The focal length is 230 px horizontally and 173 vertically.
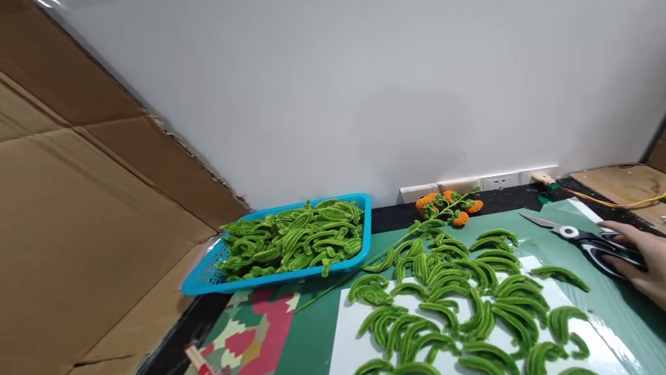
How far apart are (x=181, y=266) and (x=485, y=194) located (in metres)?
0.644

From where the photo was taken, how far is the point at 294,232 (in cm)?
42.4

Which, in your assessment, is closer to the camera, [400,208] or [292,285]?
[292,285]

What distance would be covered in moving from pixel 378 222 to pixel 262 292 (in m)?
0.237

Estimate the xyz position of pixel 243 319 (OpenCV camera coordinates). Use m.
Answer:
(-0.115, 0.250, 0.432)

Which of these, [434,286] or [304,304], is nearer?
[434,286]

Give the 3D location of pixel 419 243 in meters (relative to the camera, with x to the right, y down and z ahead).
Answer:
(0.144, 0.127, 0.389)

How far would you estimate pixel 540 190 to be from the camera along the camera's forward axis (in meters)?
0.390

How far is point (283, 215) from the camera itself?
0.471 meters

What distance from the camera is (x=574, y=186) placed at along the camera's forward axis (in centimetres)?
36.6

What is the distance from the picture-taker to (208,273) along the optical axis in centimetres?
49.2

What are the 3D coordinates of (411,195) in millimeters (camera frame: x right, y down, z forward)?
(170, 27, 500)

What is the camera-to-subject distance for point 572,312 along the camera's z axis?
22.1 centimetres

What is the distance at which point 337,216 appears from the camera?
45.7 cm

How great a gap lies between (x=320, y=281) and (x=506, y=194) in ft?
1.362

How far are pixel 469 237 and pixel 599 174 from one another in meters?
0.352

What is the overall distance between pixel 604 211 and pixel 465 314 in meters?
0.329

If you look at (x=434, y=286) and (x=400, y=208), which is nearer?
(x=434, y=286)

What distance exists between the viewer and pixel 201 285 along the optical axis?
457mm

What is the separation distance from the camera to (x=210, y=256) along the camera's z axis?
516 millimetres

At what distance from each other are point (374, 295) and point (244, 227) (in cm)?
29.8
